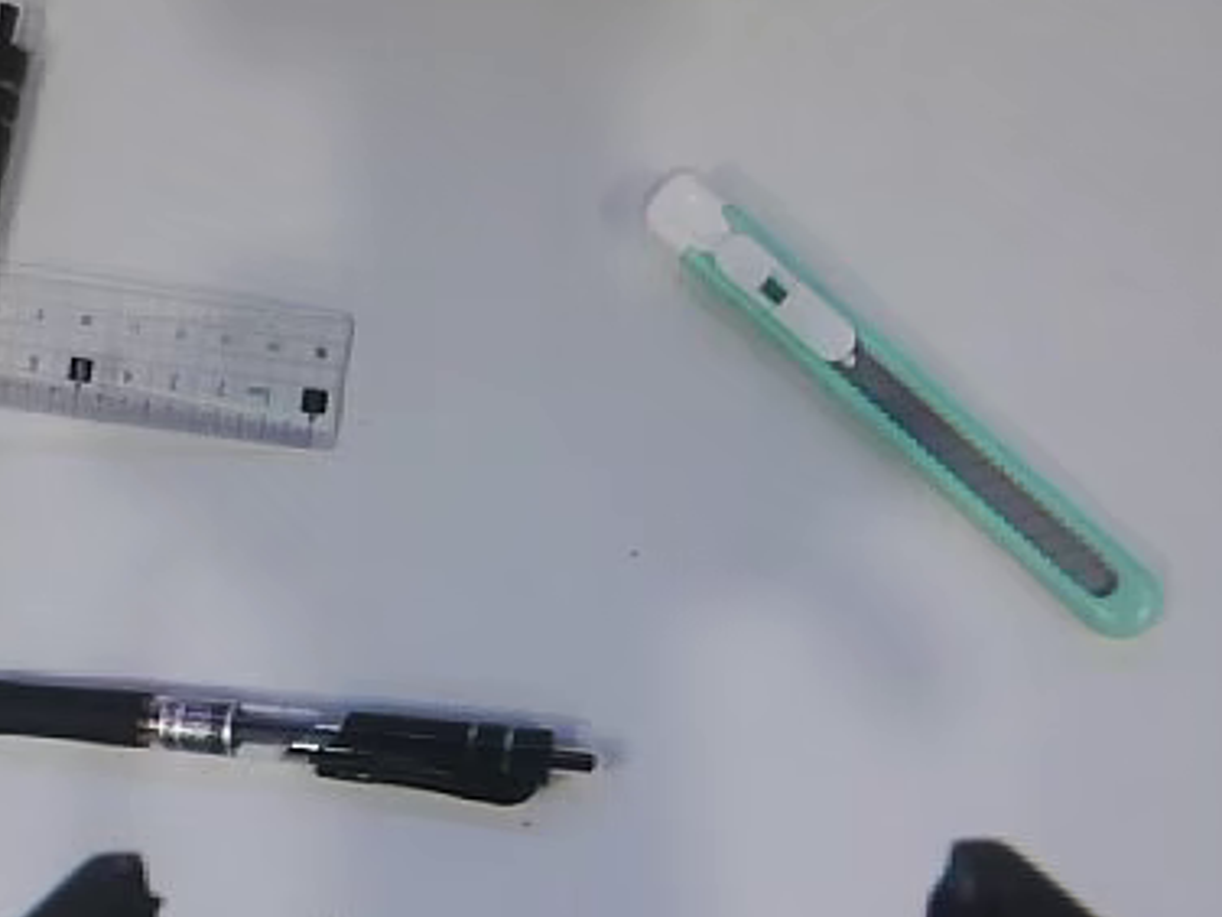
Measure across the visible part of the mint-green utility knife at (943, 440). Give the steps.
Physical span: about 12.9 cm
Edge pixels: (658, 189), (1150, 624)
Apparent span = sqrt((1150 - 658)^2 + (624 - 189)^2) = 657 px
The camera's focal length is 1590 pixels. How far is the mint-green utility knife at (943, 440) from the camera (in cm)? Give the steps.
Distance from the camera = focal length * physical span / apparent span = 1590 * 12.9 / 657 = 31.2 cm
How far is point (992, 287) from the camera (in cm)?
32.3
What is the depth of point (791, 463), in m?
0.33
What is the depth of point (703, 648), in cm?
32.5
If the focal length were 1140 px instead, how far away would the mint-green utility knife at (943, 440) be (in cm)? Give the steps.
Distance from the camera = focal length * physical span / apparent span = 1140 * 12.9 / 657 = 22.4 cm
